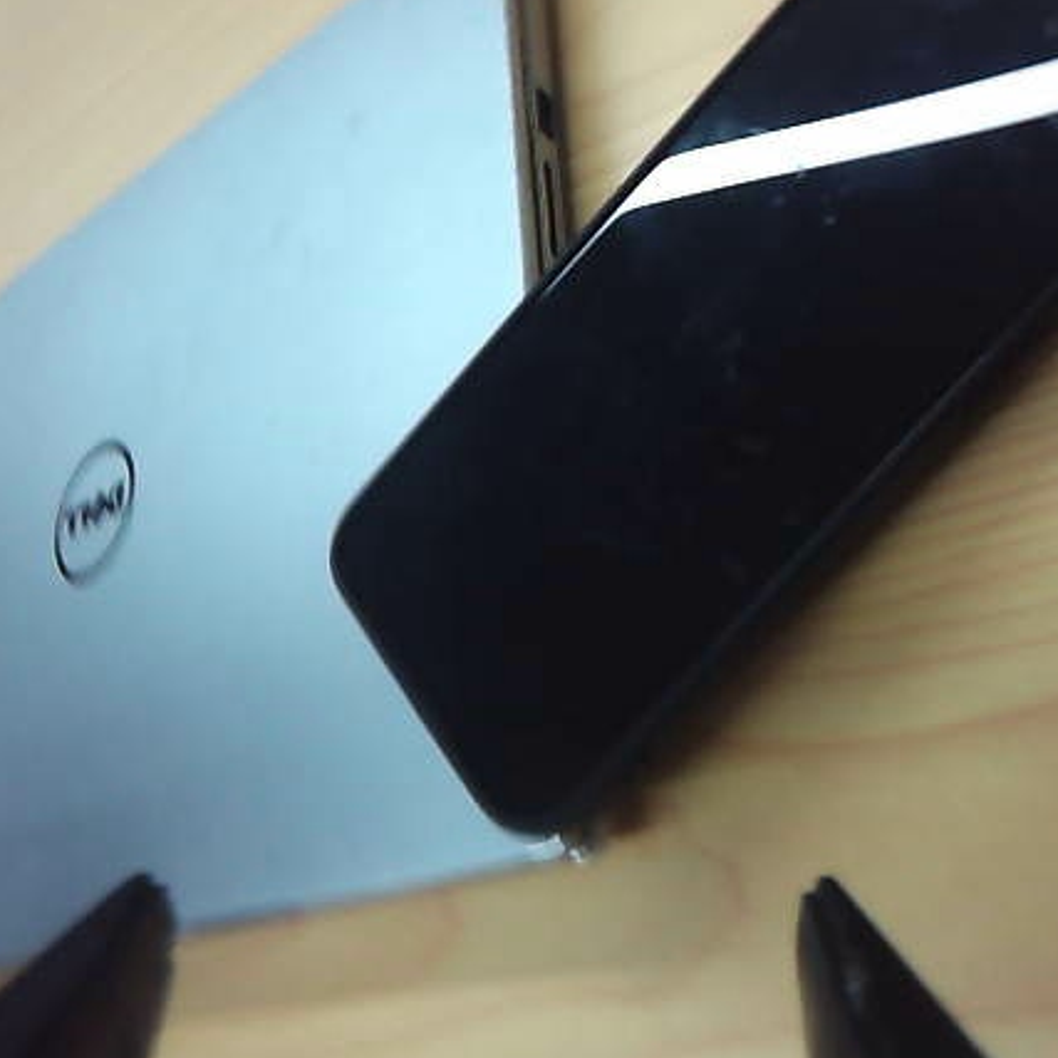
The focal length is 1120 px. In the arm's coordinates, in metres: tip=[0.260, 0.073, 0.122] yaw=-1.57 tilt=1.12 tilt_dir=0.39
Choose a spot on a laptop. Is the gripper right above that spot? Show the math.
Laptop: at (189, 561)
Going straight down, the gripper lands at: (936, 969)
Offset right in the image ≈ -0.173 m
Offset up in the image ≈ 0.091 m
Image right, in the arm's axes = (cos(yaw), sin(yaw)) = (cos(-1.57), sin(-1.57)) = (0.001, -1.000)
Image up, in the arm's axes = (-sin(yaw), cos(yaw)) = (1.000, 0.001)
Move = offset right · image right + offset up · image up = -0.173 · (0.001, -1.000) + 0.091 · (1.000, 0.001) = (0.091, 0.173) m
Target = tip + move = (0.260, 0.073) + (0.091, 0.173) = (0.351, 0.246) m
Distance to move = √(0.091² + 0.173²) = 0.195 m
Lined up (within 0.02 m)? 0.195 ≥ 0.02, so no
